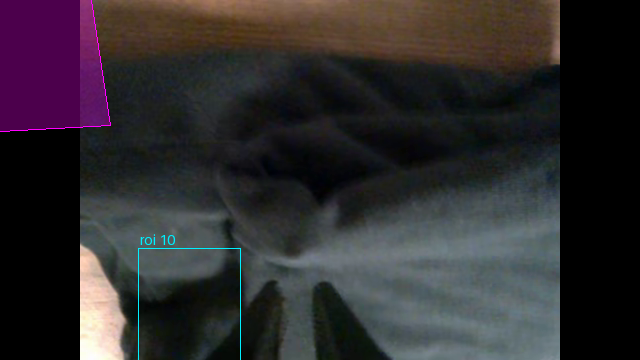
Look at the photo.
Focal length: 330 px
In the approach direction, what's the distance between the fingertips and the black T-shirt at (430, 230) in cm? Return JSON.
{"result_cm": 2.4}

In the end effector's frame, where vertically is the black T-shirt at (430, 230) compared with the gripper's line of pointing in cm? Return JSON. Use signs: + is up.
{"up_cm": 0.7}

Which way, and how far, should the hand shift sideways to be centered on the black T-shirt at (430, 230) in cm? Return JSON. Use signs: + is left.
{"left_cm": -4.7}

